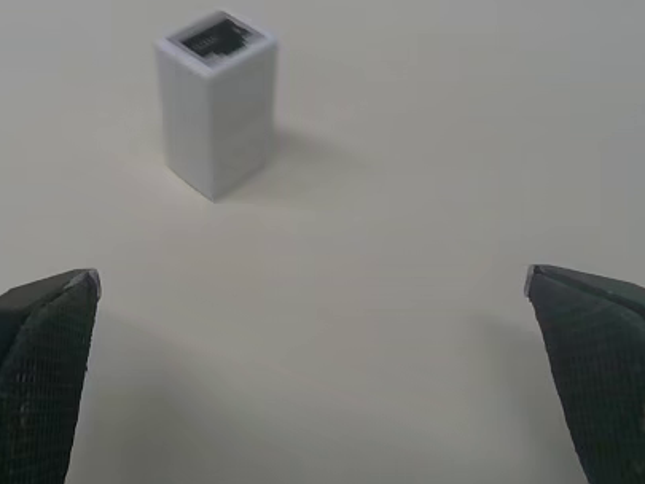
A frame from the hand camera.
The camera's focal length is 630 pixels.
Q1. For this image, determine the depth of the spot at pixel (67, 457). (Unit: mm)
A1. about 81 mm

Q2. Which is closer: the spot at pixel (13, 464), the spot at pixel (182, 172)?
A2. the spot at pixel (13, 464)

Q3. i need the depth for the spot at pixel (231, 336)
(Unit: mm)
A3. about 121 mm

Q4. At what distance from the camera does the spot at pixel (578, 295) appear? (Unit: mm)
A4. about 89 mm

